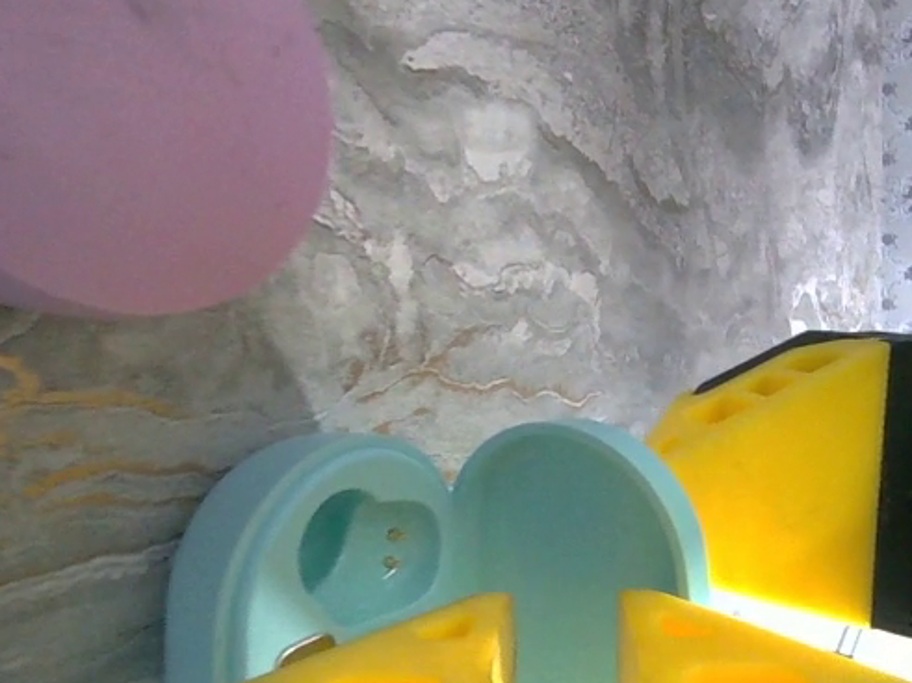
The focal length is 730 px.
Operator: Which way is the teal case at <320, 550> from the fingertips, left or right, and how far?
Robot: Left: 3.2 cm
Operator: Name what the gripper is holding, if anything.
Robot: Nothing appears to be held.
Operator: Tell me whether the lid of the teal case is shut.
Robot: No, the teal case is open.
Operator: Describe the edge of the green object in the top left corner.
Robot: Rounded, but the object is pink, not green.
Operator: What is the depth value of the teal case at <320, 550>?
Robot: 9.6 cm
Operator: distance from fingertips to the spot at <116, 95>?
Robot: 7.5 cm
